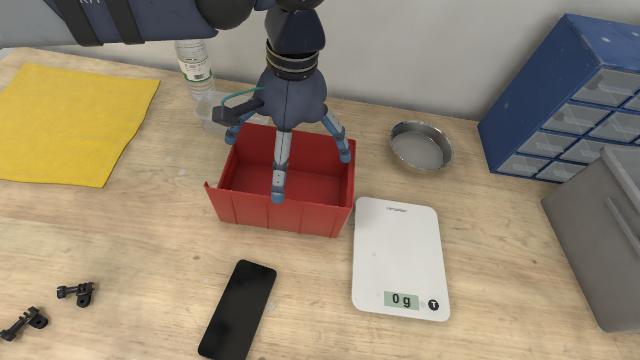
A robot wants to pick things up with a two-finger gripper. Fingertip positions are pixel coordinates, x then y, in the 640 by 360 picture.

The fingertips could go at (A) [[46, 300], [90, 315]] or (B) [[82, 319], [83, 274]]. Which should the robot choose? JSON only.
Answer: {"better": "B", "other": "slips"}

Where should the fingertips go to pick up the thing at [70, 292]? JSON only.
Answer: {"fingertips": [[52, 289], [102, 297]]}

